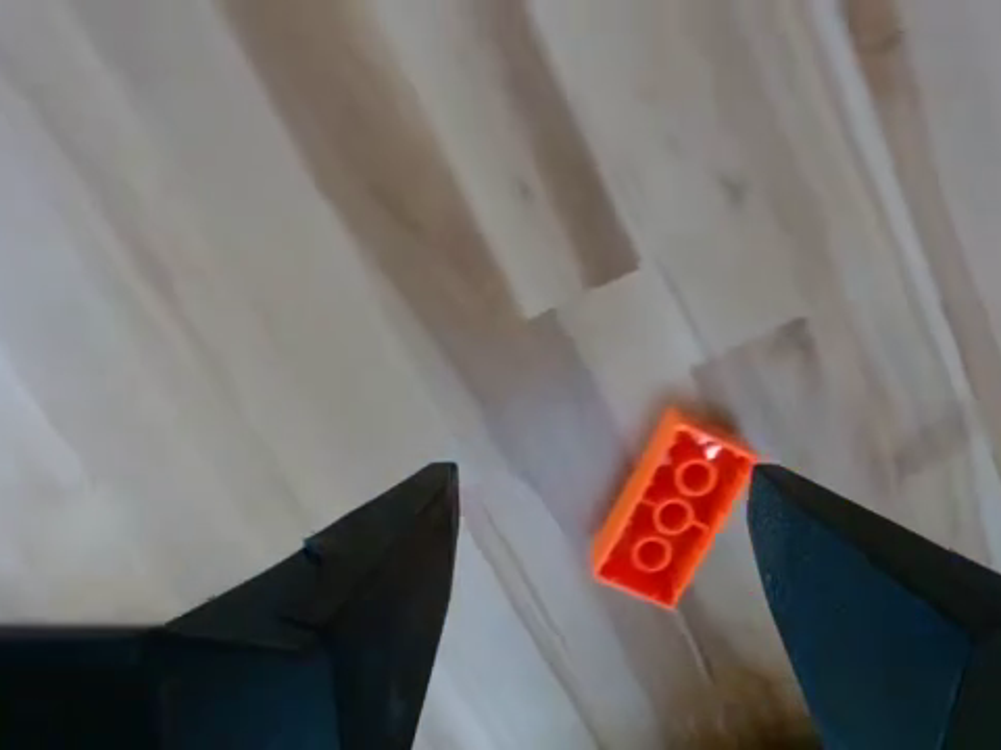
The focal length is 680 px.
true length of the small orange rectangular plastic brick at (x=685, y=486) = 6 centimetres
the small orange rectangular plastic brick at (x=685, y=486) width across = 4 centimetres
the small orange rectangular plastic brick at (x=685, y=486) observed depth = 24 centimetres
